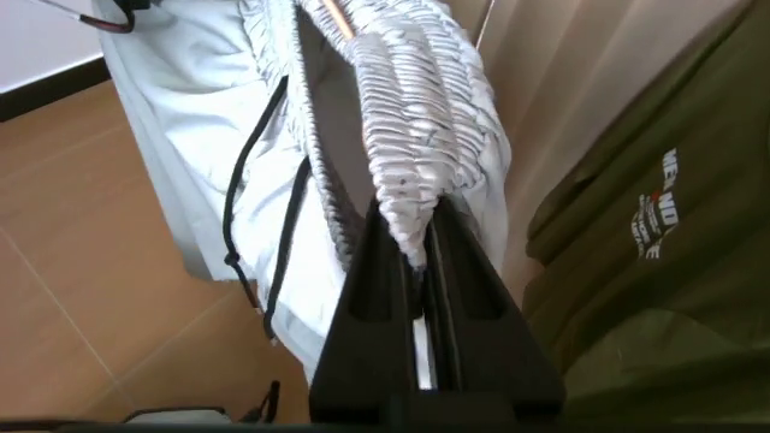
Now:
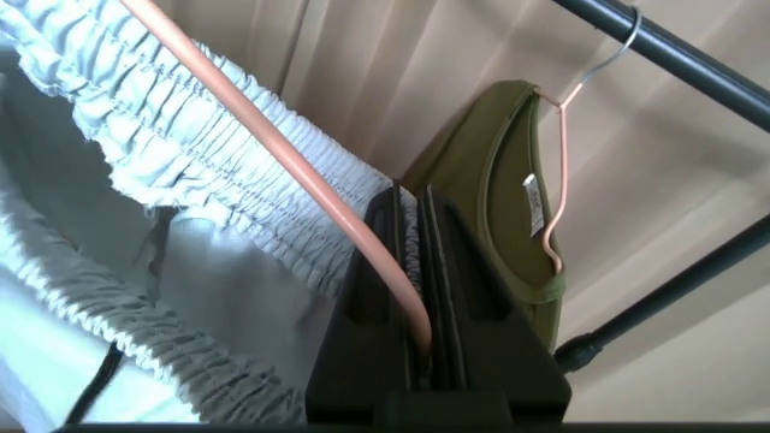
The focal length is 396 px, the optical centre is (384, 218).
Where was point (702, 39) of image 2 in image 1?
out of view
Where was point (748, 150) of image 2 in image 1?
out of view
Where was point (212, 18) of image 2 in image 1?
out of view
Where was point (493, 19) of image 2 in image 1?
out of view
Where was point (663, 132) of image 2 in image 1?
out of view
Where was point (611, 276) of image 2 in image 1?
out of view
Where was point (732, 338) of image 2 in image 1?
out of view
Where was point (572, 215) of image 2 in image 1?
out of view
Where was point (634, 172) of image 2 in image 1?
out of view
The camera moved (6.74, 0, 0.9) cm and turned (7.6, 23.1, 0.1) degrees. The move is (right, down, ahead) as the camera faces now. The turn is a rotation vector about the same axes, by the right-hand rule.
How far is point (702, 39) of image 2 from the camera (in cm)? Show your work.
Match in image 1: out of view, so can't triangulate
Estimated depth ≈ 47.8 cm
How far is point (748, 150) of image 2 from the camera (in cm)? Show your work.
Match in image 1: out of view, so can't triangulate
Estimated depth ≈ 46.8 cm
